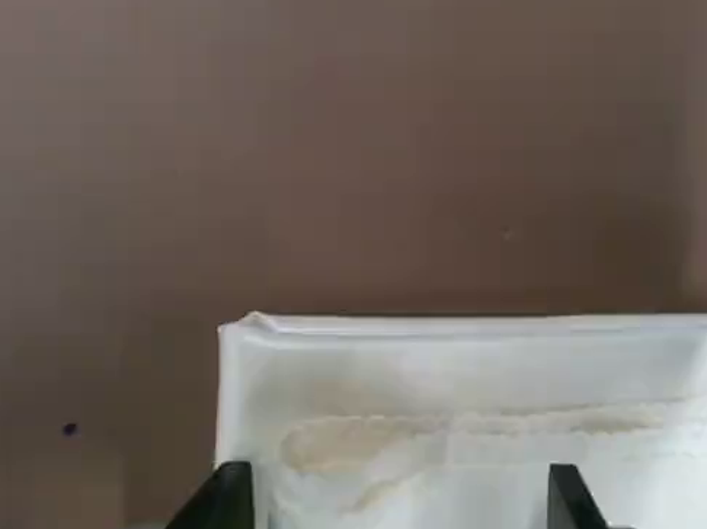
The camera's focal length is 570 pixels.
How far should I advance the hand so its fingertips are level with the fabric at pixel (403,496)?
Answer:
0.7 centimetres
